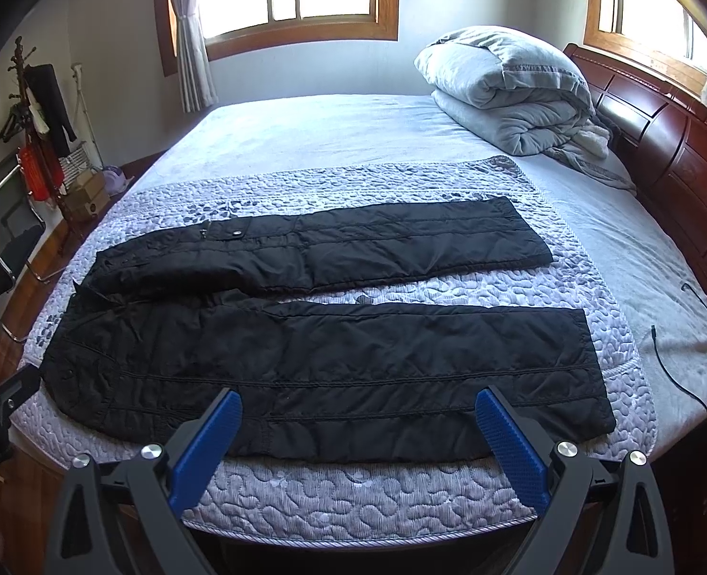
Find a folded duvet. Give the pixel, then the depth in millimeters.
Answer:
(511,90), 754 millimeters

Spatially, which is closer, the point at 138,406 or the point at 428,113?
the point at 138,406

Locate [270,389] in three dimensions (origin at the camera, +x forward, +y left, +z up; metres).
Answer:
(0.328, 0.100, -0.122)

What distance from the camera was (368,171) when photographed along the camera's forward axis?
739mm

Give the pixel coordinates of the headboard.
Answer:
[668,143]

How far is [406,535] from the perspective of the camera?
8.88 inches

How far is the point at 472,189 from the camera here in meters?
0.657

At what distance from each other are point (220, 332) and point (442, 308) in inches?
12.24

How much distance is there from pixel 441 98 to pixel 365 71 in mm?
906

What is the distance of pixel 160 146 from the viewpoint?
6.148 ft

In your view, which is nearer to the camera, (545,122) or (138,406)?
(138,406)

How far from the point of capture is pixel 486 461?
0.876 ft

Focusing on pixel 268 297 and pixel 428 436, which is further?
pixel 268 297

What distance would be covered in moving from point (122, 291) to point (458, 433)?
0.572m

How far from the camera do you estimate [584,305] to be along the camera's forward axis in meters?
0.393

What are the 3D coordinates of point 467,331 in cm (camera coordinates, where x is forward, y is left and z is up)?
(36.7, -15.2, -5.8)

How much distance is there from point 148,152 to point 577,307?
2899mm

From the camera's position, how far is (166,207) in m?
0.653

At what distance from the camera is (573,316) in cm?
36.5
